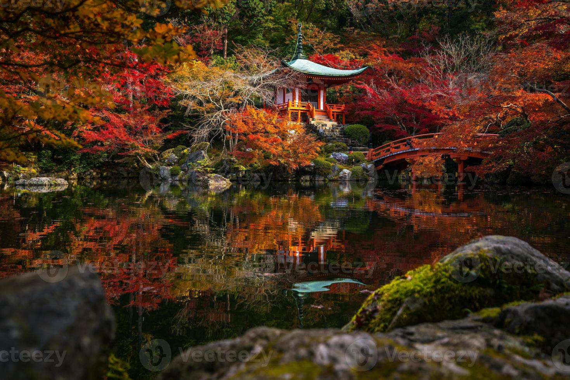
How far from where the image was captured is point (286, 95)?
1160 inches

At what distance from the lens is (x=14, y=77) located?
4.11 m

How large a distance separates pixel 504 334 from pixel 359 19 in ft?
118

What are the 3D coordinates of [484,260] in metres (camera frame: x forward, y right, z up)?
(2.27, 1.13, -0.40)

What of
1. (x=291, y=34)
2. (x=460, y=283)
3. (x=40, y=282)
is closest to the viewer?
(x=40, y=282)

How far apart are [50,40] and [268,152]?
19133 millimetres

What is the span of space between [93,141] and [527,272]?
1050 inches

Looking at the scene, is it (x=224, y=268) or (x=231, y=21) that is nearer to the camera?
(x=224, y=268)

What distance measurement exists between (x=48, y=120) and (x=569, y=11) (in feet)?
37.3

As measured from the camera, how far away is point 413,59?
26.8m

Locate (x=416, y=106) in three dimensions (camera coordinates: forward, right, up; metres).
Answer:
(25.88, 8.51, 5.43)

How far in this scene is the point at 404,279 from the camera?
2.46m

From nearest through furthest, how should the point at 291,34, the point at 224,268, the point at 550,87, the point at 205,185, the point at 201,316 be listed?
the point at 201,316
the point at 224,268
the point at 550,87
the point at 205,185
the point at 291,34

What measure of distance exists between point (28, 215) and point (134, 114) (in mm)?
15460

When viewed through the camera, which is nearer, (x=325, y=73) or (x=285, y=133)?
(x=285, y=133)

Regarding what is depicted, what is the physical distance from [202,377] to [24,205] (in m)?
11.9

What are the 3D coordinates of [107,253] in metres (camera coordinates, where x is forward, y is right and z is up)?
(5.77, -2.57, -0.92)

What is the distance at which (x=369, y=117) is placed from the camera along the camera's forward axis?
30328mm

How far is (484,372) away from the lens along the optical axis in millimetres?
1379

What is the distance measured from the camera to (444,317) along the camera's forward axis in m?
2.14

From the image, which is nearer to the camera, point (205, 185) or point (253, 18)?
point (205, 185)

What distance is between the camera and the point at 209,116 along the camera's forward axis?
73.9 feet

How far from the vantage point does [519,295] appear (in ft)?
7.49
